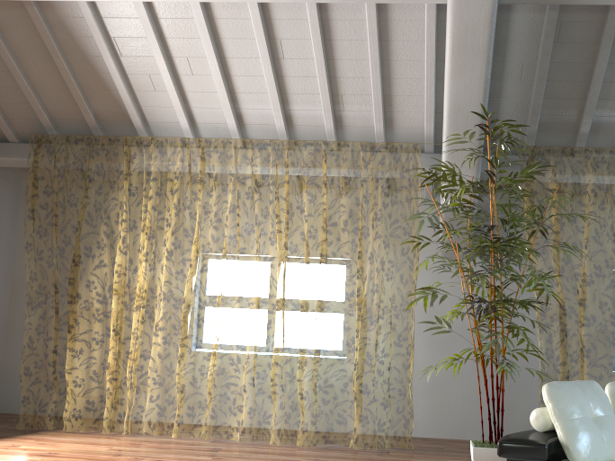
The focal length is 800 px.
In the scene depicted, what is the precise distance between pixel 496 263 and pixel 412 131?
1969mm

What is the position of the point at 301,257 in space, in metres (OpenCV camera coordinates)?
(-0.10, 0.49, 14.62)

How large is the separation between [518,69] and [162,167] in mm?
10897

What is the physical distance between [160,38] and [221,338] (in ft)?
30.7

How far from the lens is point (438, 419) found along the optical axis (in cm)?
731

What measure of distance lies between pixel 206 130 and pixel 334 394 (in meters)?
7.69

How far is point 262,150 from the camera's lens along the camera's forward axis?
15.1 metres

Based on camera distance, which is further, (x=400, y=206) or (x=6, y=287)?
(x=400, y=206)

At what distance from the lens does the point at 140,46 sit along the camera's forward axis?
251 inches

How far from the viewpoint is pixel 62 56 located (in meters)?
6.52

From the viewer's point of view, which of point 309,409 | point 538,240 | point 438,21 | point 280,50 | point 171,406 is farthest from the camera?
point 171,406

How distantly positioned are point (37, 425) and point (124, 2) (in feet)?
39.4

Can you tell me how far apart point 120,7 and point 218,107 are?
1221 millimetres

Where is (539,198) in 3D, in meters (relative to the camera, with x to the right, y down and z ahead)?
(3.75, -0.52, 12.63)

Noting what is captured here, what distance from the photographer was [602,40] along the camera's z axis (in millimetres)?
5618

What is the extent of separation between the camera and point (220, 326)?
49.4 ft

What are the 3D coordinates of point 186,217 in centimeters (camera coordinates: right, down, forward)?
(-237, -25, 1593)

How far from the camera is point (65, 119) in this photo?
24.0 ft

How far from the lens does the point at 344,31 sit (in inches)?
234

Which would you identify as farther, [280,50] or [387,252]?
[387,252]

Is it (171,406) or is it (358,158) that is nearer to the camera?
(358,158)

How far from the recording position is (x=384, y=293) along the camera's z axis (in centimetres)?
1339

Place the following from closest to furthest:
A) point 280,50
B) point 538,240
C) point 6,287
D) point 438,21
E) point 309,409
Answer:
point 438,21
point 280,50
point 6,287
point 538,240
point 309,409
